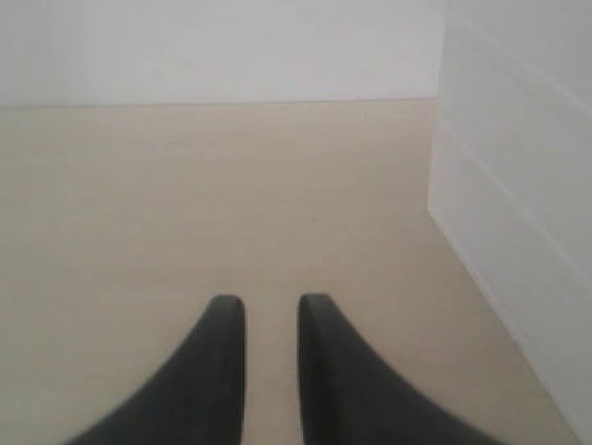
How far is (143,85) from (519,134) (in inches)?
14.14

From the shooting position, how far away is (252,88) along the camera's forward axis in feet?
1.761

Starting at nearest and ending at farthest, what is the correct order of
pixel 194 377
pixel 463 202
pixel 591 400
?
pixel 194 377 < pixel 591 400 < pixel 463 202

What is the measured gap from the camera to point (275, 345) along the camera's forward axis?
0.956 ft

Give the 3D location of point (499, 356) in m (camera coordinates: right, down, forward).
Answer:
(0.090, 0.059, 0.286)

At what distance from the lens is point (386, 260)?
1.132 ft

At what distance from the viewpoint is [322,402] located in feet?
0.296

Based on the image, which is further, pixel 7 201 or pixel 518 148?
pixel 7 201

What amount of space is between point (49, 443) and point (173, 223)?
6.24 inches

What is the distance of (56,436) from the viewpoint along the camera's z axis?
0.251m

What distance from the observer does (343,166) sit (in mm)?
435

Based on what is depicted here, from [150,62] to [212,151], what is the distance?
0.121m

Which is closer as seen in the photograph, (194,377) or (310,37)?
(194,377)

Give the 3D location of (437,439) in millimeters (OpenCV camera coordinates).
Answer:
(15, 23, 69)

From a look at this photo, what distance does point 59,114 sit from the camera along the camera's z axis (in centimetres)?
52.5

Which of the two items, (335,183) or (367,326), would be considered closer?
(367,326)

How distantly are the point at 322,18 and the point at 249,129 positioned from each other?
0.110m

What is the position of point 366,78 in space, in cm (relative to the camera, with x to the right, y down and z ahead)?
(6.0, -12.3, 53.3)

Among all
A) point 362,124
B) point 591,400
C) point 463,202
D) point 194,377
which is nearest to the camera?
point 194,377

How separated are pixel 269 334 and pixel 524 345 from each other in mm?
114

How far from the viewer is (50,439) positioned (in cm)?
25.0

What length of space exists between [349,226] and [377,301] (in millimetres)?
67

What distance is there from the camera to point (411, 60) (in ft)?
1.724
